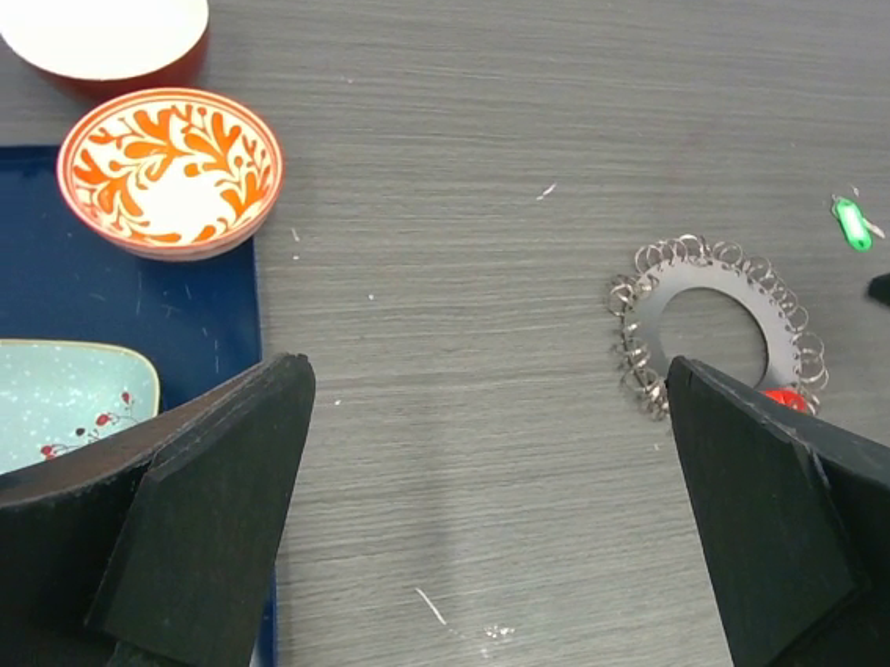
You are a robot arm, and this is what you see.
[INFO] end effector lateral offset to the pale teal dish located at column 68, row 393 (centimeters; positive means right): -22
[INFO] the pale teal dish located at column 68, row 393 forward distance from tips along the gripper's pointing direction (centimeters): 8
